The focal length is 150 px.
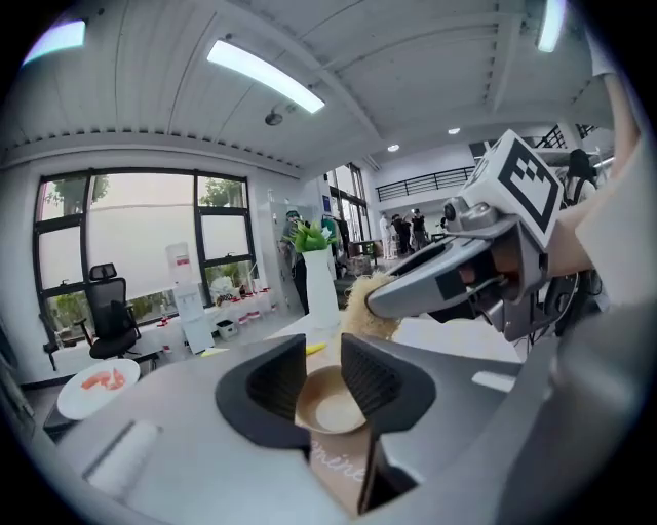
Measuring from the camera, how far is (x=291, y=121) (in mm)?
1824

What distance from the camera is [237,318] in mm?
2010

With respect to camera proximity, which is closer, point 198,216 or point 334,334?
point 334,334

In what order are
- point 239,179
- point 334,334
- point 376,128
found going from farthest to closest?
point 239,179, point 376,128, point 334,334

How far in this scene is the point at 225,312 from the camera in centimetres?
196.1

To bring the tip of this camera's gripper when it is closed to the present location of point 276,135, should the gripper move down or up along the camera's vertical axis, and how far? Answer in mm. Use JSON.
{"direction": "up", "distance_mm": 2093}

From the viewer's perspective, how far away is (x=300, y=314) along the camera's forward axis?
2517 millimetres

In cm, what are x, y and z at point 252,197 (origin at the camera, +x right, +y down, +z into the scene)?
(-135.8, -116.4, 265.5)

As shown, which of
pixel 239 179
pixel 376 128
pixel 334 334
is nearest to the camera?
pixel 334 334

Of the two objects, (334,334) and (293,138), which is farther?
(293,138)

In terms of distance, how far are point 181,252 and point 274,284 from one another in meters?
1.458

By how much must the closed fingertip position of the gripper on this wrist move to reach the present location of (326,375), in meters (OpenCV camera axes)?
(-0.003, 0.145, 0.114)

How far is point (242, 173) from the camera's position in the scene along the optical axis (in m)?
2.535

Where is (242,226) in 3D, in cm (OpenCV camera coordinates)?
(-153.2, -61.8, 269.2)

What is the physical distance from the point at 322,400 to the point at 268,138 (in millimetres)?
3102

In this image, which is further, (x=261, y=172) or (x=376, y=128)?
(x=261, y=172)

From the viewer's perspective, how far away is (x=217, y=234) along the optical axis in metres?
2.310

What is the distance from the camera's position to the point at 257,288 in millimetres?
2571

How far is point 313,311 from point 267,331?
196.6cm

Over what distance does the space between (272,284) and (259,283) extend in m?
0.311

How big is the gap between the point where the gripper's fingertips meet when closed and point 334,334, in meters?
0.339

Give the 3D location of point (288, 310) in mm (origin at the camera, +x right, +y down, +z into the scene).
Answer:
(-573, 852, 2432)

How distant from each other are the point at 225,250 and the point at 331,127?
9.038 ft

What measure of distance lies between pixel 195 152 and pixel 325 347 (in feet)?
9.620

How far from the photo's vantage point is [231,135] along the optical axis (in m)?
1.796

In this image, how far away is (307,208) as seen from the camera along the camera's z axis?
2.967 m

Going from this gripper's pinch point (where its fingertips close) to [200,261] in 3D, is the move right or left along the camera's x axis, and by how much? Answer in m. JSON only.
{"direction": "left", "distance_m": 1.952}
